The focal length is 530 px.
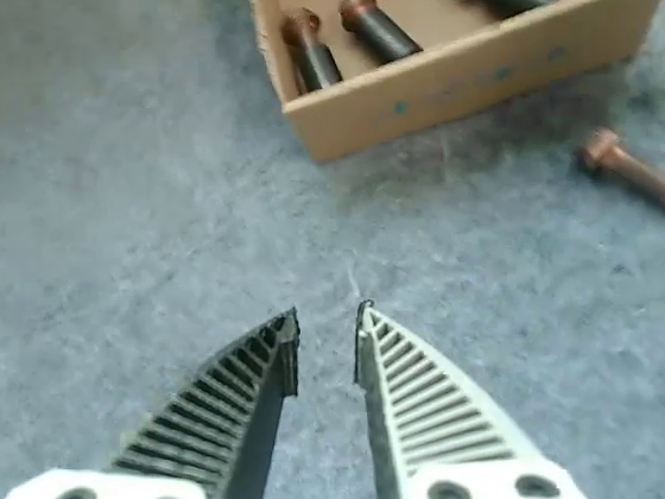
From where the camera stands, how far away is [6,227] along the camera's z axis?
0.30 metres

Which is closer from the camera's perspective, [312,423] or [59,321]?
[312,423]

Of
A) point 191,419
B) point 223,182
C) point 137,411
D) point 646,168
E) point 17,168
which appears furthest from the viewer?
point 17,168

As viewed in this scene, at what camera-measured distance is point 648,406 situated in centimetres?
19.7

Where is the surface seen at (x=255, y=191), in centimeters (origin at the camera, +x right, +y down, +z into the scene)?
(-3.8, -2.9, 26.7)

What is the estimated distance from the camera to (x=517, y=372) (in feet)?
0.69

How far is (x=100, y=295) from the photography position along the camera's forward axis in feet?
0.90

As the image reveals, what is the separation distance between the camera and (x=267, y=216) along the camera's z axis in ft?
0.86

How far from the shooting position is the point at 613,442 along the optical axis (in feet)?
0.65

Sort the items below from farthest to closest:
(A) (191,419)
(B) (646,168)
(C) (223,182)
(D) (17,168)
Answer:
(D) (17,168), (C) (223,182), (B) (646,168), (A) (191,419)

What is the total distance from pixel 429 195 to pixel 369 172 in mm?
31

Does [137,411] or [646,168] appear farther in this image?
[137,411]

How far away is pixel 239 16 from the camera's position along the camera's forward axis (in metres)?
0.31

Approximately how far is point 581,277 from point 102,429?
0.22 metres

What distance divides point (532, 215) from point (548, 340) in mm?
52

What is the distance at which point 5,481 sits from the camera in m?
0.26

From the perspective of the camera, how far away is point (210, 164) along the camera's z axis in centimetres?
28.0

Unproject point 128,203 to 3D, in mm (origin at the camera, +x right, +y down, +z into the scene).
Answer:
(-109, -24, 286)

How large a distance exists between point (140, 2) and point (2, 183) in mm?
137

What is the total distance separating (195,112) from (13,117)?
127 mm

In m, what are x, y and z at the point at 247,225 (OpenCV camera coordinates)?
(-0.042, -0.012, 0.263)

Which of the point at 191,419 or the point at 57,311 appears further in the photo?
the point at 57,311
